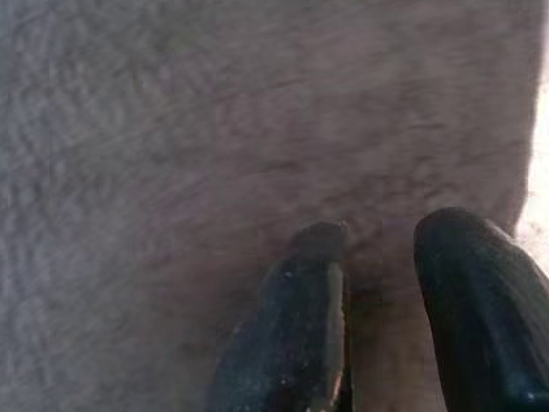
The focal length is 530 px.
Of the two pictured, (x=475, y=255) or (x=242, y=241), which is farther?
(x=242, y=241)

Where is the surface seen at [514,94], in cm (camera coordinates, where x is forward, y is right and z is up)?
(11.3, 5.2, 2.4)

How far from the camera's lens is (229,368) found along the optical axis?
62 millimetres

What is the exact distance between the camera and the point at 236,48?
106 millimetres

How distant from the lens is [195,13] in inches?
4.15

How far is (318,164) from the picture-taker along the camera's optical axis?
0.110 meters

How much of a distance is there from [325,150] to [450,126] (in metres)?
0.027

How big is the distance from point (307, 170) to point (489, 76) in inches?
1.75

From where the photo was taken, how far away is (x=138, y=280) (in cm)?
10.5

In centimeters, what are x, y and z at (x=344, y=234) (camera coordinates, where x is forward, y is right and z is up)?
(10.2, 1.4, -0.6)

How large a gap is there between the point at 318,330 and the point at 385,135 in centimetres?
5.8

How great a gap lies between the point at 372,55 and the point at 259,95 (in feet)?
0.083

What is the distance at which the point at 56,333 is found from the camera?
10.5 centimetres

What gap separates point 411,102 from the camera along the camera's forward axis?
110 mm

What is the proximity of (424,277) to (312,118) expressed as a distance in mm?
42

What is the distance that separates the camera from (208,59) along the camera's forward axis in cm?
10.5

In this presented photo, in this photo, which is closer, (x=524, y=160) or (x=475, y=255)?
(x=475, y=255)

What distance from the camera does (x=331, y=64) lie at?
0.109 metres

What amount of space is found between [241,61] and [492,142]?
0.057 metres

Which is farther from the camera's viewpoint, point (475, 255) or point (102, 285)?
point (102, 285)

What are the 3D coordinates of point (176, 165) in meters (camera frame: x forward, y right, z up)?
(0.103, -0.019, 0.008)
